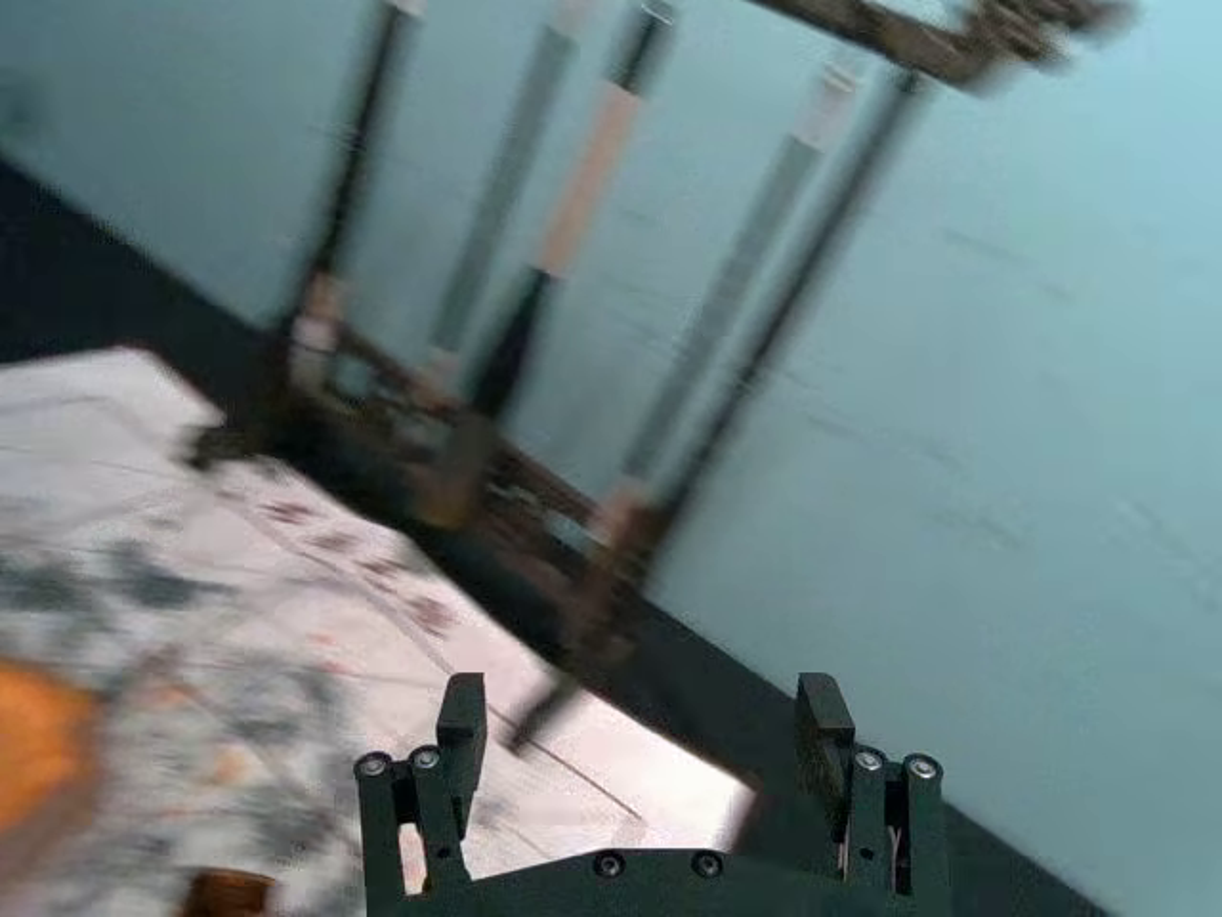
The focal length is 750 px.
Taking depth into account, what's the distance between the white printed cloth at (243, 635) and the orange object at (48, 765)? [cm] ~9.6 cm
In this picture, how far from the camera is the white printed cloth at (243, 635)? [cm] ~34.2 cm
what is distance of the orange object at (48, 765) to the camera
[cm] ~25.2 cm
